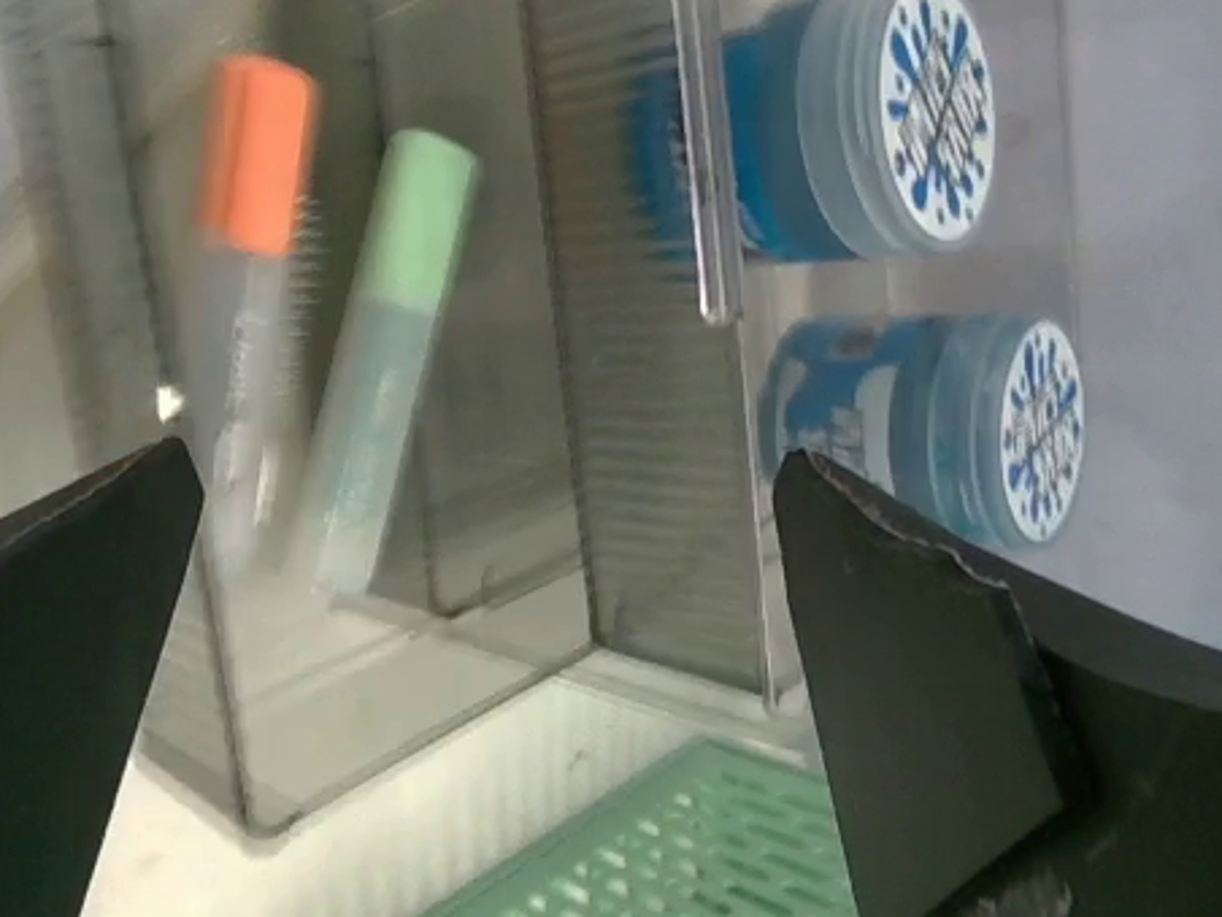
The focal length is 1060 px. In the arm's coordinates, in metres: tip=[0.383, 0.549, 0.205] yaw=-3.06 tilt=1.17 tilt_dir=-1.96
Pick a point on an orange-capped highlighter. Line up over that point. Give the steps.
Orange-capped highlighter: at (266, 101)
Where the gripper would land: (13, 449)
Gap right in the picture ≈ 0.021 m
Gap up in the picture ≈ 0.079 m
Picture right, in the arm's axes = (cos(yaw), sin(yaw)) = (cos(-3.06), sin(-3.06)) = (-0.997, -0.082)
Picture up, in the arm's axes = (-sin(yaw), cos(yaw)) = (0.082, -0.997)
Move = gap right · picture right + gap up · picture up = 0.021 · (-0.997, -0.082) + 0.079 · (0.082, -0.997) = (-0.014, -0.080) m
Target = tip + move = (0.383, 0.549) + (-0.014, -0.080) = (0.369, 0.469) m
Length of the move = √((-0.014)² + (-0.080)²) = 0.081 m
Lined up to begin with (within 0.02 m)? 0.081 ≥ 0.02, so no
